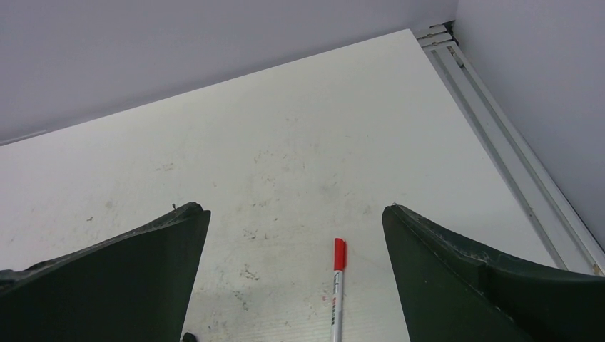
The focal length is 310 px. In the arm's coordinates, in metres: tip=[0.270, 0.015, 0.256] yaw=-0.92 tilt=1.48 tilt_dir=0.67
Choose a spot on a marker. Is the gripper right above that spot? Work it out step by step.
Marker: pixel (337, 285)
Going straight down, the gripper lands at: (353, 310)
Offset right in the picture: about -0.017 m
Offset up in the picture: about 0.028 m
Picture right, in the arm's axes = (cos(yaw), sin(yaw)) = (cos(-0.92), sin(-0.92)) = (0.606, -0.796)
Picture up, in the arm's axes = (-sin(yaw), cos(yaw)) = (0.796, 0.606)
Move = offset right * picture right + offset up * picture up = -0.017 * (0.606, -0.796) + 0.028 * (0.796, 0.606) = (0.012, 0.031) m
New position = tip + move = (0.270, 0.015) + (0.012, 0.031) = (0.282, 0.046) m
Length of the move = sqrt(0.012^2 + 0.031^2) = 0.033 m
Lined up (within 0.02 m)? 0.033 >= 0.02, so no
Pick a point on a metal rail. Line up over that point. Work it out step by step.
Metal rail: pixel (514, 164)
Going straight down, the gripper lands at: (353, 310)
Offset right in the picture: about 0.233 m
Offset up in the picture: about 0.173 m
Picture right, in the arm's axes = (cos(yaw), sin(yaw)) = (cos(-0.92), sin(-0.92)) = (0.606, -0.796)
Picture up, in the arm's axes = (-sin(yaw), cos(yaw)) = (0.796, 0.606)
Move = offset right * picture right + offset up * picture up = 0.233 * (0.606, -0.796) + 0.173 * (0.796, 0.606) = (0.279, -0.081) m
New position = tip + move = (0.270, 0.015) + (0.279, -0.081) = (0.549, -0.066) m
Length of the move = sqrt(0.279^2 + (-0.081)^2) = 0.291 m
Lined up before moving (within 0.02 m)? 0.291 >= 0.02, so no
